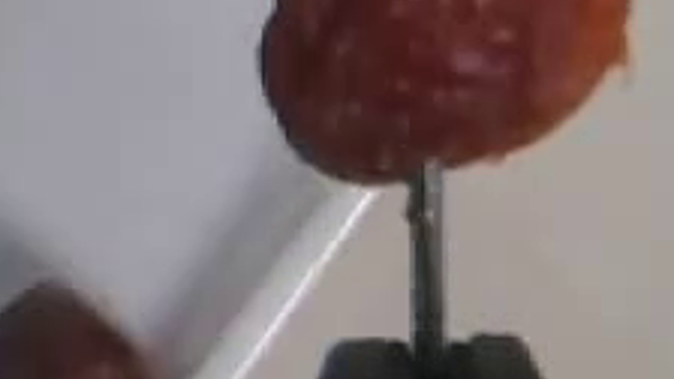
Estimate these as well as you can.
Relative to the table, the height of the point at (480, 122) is 0.129 meters.
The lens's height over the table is 0.231 meters.
